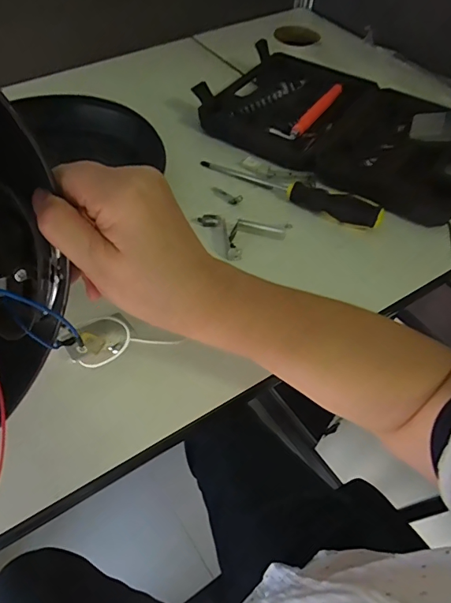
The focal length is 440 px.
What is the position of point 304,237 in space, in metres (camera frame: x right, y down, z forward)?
(0.084, -0.066, 0.489)

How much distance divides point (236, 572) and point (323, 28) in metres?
0.86

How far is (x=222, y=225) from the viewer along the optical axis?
489 mm

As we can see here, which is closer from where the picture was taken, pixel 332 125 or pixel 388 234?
pixel 388 234

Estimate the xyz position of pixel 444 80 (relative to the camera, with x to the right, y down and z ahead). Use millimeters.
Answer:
(320, -323, 703)

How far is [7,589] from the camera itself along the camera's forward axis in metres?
0.50

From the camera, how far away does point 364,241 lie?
1.588 feet

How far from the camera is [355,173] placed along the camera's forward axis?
566 mm

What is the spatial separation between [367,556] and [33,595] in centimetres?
39.8

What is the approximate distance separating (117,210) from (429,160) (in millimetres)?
506

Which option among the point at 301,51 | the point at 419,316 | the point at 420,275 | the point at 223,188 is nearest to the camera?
the point at 420,275

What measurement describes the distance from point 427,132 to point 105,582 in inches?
28.28

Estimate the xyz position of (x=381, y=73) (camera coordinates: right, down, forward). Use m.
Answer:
(0.239, -0.351, 0.734)

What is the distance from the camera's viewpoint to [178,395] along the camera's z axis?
1.240 ft

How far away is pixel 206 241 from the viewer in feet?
1.63

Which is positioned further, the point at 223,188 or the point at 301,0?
the point at 301,0

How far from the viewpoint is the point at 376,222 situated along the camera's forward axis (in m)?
0.49

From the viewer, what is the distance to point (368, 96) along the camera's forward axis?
0.64 meters

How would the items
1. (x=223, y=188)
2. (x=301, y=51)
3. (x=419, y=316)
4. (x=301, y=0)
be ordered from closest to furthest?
(x=223, y=188) → (x=419, y=316) → (x=301, y=51) → (x=301, y=0)

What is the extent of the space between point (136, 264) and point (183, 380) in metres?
0.20

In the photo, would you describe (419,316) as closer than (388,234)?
No

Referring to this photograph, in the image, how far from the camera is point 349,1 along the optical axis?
78.4 centimetres

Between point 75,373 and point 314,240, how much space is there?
0.28 meters
